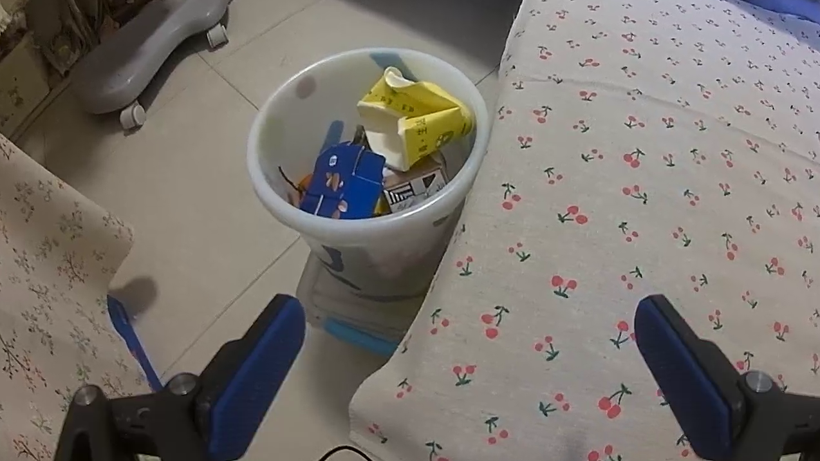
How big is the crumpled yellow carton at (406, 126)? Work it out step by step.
True size ≈ 6.6 cm
Endpoints: (382, 156), (440, 86)
Size in pixels = √((440 - 382)² + (156 - 86)²) = 91 px
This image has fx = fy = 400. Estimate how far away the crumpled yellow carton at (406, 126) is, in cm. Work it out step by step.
Distance = focal length · true size / size in pixels = 400 · 6.6 / 91 = 29.0 cm
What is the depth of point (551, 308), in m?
0.198
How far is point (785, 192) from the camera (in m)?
0.243
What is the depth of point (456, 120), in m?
0.282
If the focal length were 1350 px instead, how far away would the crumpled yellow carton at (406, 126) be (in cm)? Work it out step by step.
Distance = focal length · true size / size in pixels = 1350 · 6.6 / 91 = 97.9 cm
